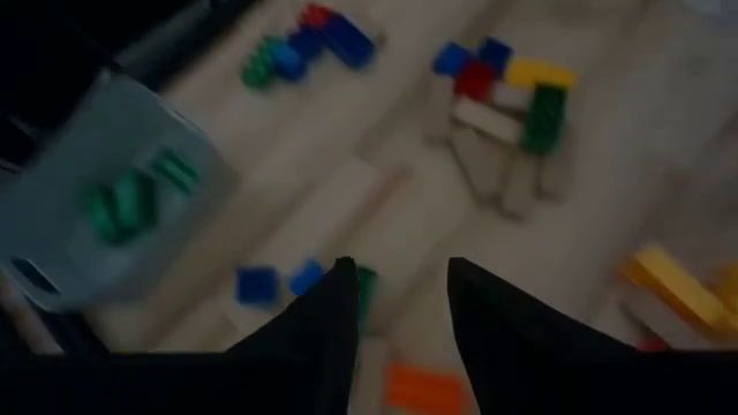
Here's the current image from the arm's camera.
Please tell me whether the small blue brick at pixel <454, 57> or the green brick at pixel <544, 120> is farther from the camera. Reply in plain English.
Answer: That's the small blue brick.
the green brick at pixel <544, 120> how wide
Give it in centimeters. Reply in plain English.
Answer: Close to 3.3 cm.
